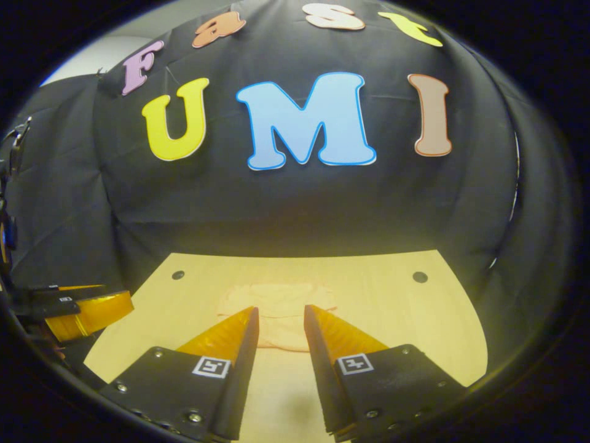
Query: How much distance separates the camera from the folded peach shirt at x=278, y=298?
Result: I'd estimate 54 cm.
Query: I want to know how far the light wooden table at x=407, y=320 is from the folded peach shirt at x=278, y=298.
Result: That's roughly 38 cm.
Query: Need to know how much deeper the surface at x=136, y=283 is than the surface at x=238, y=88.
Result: About 45 cm further away.
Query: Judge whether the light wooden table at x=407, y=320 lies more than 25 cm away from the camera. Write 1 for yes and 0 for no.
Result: 1
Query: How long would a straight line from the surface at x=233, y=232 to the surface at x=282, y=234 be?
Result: I'd say 20 cm.
